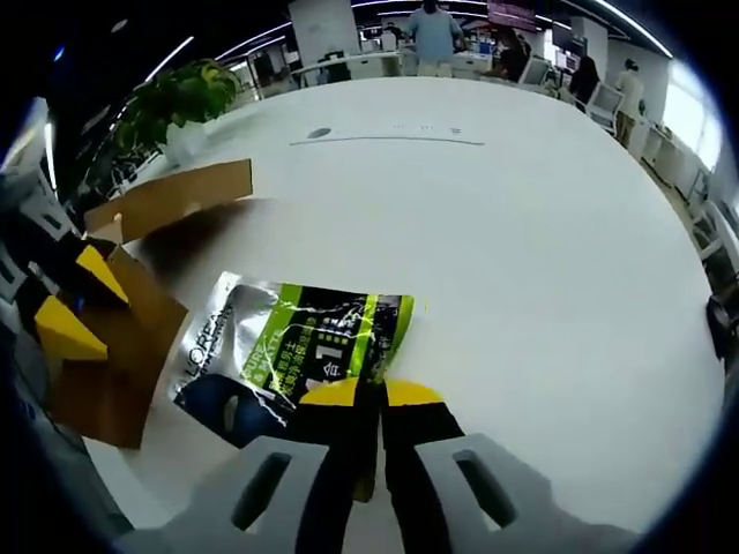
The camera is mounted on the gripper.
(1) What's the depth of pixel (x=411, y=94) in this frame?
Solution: 44.7 cm.
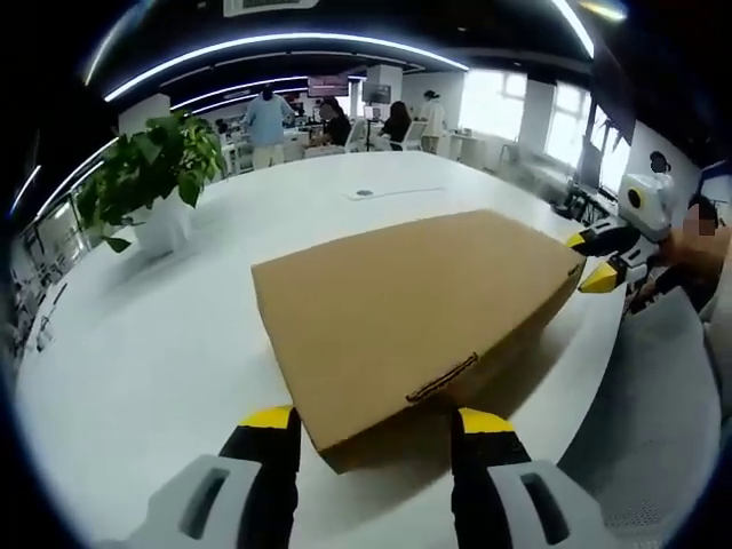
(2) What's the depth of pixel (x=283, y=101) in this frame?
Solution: 182.9 cm.
